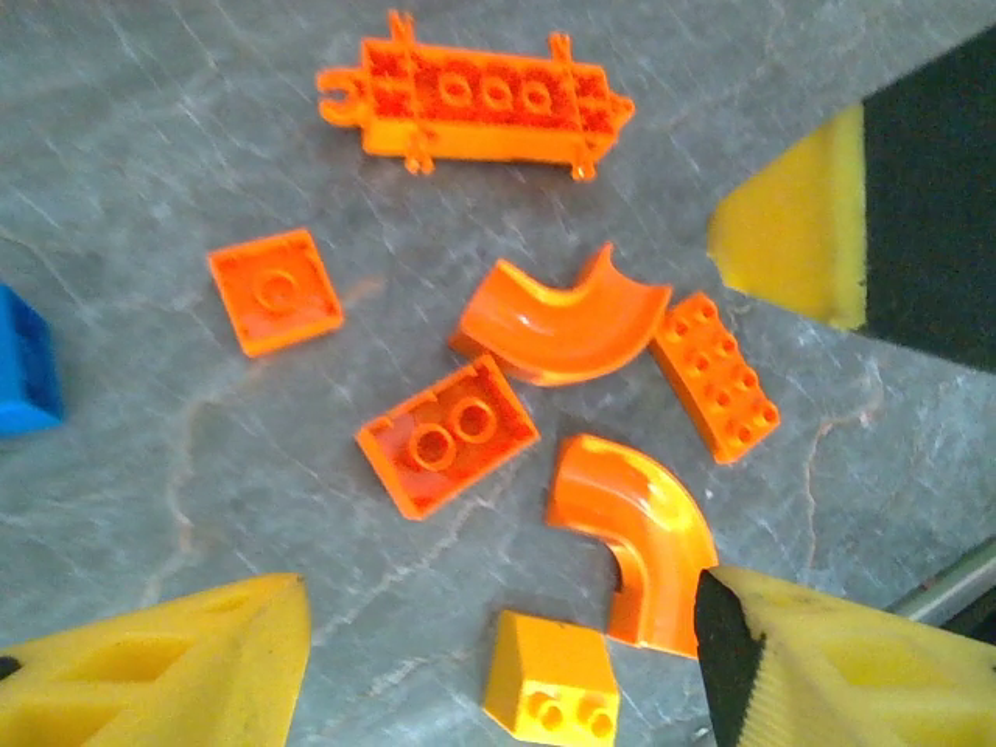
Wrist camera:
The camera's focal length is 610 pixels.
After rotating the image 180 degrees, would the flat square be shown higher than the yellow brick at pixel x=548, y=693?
no
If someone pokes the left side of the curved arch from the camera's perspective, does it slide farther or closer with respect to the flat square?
farther
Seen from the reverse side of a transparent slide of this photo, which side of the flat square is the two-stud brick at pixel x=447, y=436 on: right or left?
left
